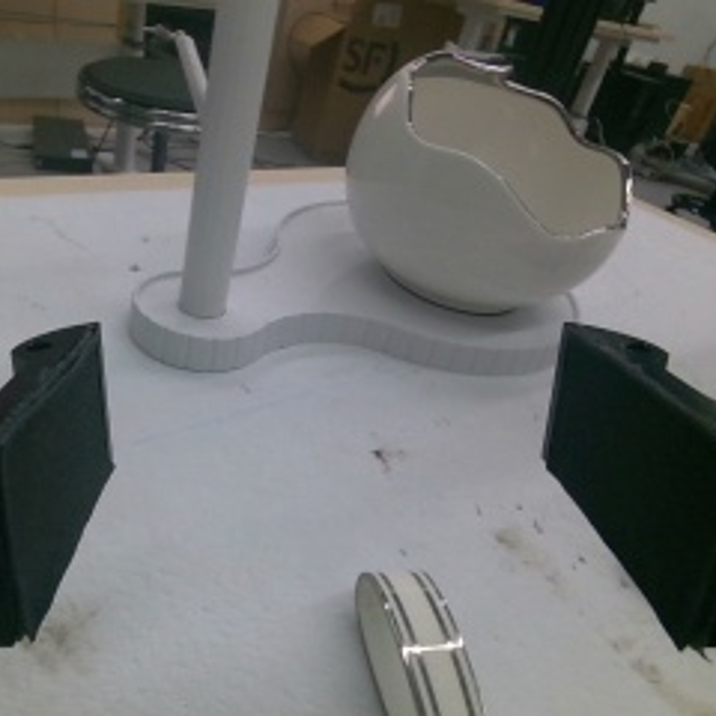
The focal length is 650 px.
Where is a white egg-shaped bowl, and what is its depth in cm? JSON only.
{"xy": [487, 201], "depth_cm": 26.0}
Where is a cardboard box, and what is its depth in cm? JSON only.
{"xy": [395, 31], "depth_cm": 239.7}
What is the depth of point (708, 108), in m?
3.517
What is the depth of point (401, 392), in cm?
27.4
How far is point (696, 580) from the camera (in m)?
0.073
